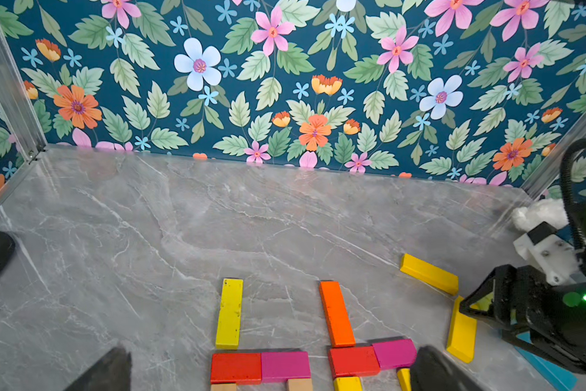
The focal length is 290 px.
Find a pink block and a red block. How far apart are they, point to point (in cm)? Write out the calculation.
Pink block: pixel (284, 365), depth ≈ 35.9 cm
Red block: pixel (232, 366), depth ≈ 34.7 cm
Difference across the image ≈ 6.2 cm
Depth difference = 35.9 - 34.7 = 1.2 cm
Total distance = sqrt(difference across the image^2 + depth difference^2) = sqrt(6.2^2 + 1.2^2) = 6.3 cm
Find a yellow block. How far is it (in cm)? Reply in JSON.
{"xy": [423, 271], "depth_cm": 49.4}
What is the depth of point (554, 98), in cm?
59.9
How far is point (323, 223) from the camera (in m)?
0.555
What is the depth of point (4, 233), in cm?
41.7
